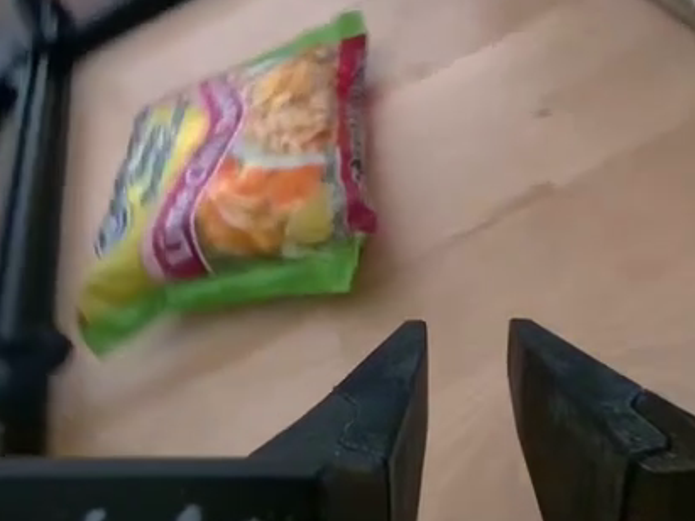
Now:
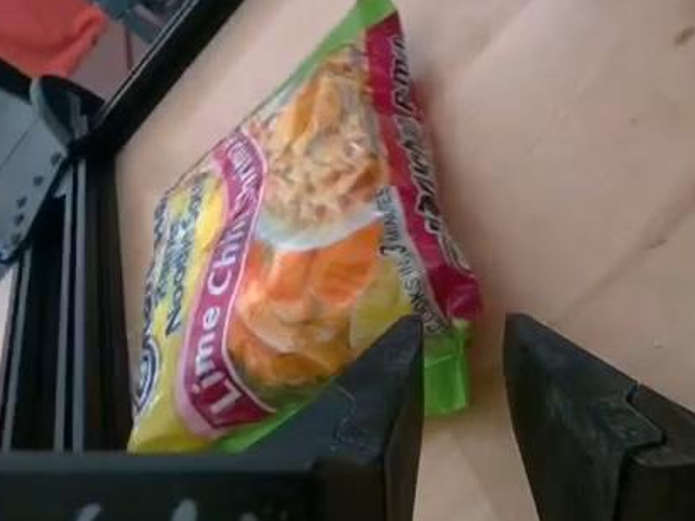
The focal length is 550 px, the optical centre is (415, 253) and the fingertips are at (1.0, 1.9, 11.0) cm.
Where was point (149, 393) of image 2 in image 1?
[117, 240]
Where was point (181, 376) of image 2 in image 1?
[150, 232]
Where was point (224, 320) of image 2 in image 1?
[195, 200]
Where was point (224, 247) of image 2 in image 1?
[203, 153]
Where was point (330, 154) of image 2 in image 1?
[299, 113]
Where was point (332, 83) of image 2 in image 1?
[309, 67]
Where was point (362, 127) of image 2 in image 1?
[326, 102]
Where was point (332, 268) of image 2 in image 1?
[285, 183]
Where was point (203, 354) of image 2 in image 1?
[173, 219]
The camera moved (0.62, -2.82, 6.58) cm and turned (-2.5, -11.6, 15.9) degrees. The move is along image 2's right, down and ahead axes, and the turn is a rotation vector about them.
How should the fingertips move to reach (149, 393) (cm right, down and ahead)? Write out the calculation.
Same point in image 1: (117, 240)
Lens distortion: small
With the camera's turn undone = (117, 240) rotated by (2.5, 11.6, -15.9) degrees = (251, 279)
Shift in y = 279 - 393 = -114 px
Pixels from centre = 279 - 253 = 26 px
Depth = (focal length * move down - pixels from centre * move ahead) / shift = (550 * (-2.82) - 26 * 6.58) / (-114) = (-1551 - 171.08) / (-114) = -1722.08 / (-114) = 15.1 cm
Right of the camera = (x - centre x) * depth / focal length = (149 - 415) * 15.1 / 550 = -7.3 cm
Down from the camera = (y - centre y) * depth / focal length = (393 - 253) * 15.1 / 550 = 3.8 cm
From the fingertips = (right, down, depth) - fingertips = (-7.3, 3.8, 15.1) - (1.0, 1.9, 11.0) = (-8.3, 1.9, 4.1) cm
Between the fingers? no
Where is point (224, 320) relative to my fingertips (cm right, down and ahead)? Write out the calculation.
Same point in image 1: (195, 200)
Lens distortion: small
With the camera's turn undone = (195, 200) rotated by (2.5, 11.6, -15.9) degrees = (306, 224)
Shift in y = 224 - 320 = -96 px
Pixels from centre = 224 - 253 = -29 px
Depth = (focal length * move down - pixels from centre * move ahead) / shift = (550 * (-2.82) - (-29) * 6.58) / (-96) = (-1551 - (-190.82)) / (-96) = -1360.18 / (-96) = 14.2 cm
Right of the camera = (x - centre x) * depth / focal length = (224 - 415) * 14.2 / 550 = -4.9 cm
Down from the camera = (y - centre y) * depth / focal length = (320 - 253) * 14.2 / 550 = 1.7 cm
From the fingertips = (right, down, depth) - fingertips = (-4.9, 1.7, 14.2) - (1.0, 1.9, 11.0) = (-5.9, -0.2, 3.2) cm
Between the fingers? no
